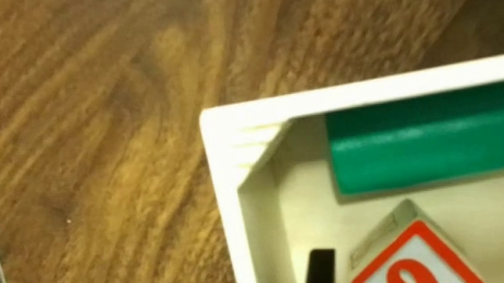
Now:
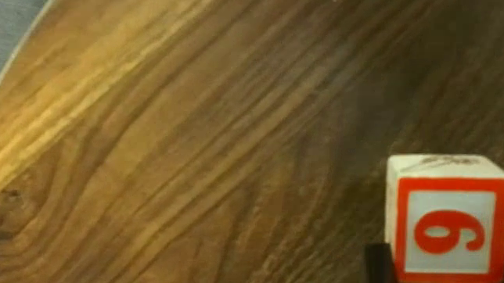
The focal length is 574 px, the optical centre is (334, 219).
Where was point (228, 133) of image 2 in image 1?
out of view
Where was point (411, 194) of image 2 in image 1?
moved
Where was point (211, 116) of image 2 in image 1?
out of view
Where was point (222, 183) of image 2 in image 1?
out of view
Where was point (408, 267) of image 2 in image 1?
moved
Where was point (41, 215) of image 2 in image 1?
out of view
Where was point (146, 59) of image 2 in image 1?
out of view
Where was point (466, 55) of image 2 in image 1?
out of view
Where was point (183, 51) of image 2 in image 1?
out of view
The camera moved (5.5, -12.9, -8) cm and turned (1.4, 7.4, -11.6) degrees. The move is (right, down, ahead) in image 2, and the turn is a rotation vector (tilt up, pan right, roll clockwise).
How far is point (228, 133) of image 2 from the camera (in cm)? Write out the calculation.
Same point in image 1: out of view, so can't triangulate
Estimated depth ≈ 24.2 cm
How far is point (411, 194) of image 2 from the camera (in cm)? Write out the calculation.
Same point in image 1: it moved, so can't triangulate
Estimated depth ≈ 15.1 cm
